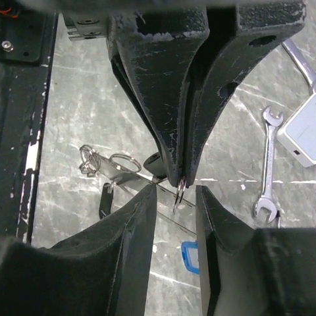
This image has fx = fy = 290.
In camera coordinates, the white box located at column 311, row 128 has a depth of 398 mm.
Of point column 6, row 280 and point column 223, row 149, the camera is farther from point column 223, row 149.
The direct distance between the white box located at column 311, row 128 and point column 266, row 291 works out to 425 mm.
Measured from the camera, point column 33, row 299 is 42 mm away.
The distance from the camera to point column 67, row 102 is 372 mm.
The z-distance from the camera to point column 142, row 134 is 376 mm.
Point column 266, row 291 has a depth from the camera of 34 mm.
